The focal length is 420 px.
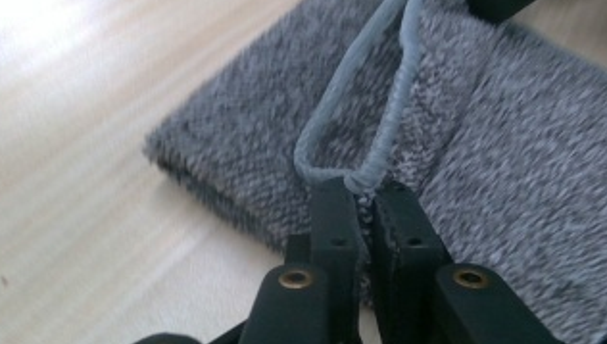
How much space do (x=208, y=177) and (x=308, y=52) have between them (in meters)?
0.061

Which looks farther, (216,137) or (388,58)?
(388,58)

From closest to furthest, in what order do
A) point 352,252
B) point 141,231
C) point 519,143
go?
point 352,252 < point 141,231 < point 519,143

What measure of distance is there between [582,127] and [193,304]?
162 mm

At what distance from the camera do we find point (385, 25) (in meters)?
0.148

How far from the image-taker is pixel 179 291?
0.385 feet

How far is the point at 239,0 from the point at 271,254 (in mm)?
120

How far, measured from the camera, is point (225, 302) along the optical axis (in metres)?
0.117

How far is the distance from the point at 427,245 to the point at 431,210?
5.7 cm

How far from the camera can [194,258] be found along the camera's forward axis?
0.402 feet

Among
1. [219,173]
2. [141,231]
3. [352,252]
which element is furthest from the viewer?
[141,231]

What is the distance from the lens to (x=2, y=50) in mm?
153

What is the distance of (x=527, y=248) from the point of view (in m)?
0.127

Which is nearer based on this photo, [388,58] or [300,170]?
[300,170]

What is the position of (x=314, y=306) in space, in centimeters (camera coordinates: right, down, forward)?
(0.2, 2.1, 6.3)

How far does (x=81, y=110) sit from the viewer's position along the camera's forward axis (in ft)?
0.473

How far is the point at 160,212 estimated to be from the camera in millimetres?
129

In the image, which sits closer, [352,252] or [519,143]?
[352,252]

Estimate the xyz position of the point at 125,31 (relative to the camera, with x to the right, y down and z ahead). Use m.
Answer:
(-0.069, -0.054, 0.165)

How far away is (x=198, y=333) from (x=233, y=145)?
5.2 cm

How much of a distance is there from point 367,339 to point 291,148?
0.176ft

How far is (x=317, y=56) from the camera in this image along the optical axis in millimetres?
140

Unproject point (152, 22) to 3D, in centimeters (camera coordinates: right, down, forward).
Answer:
(-6.0, -5.9, 16.9)
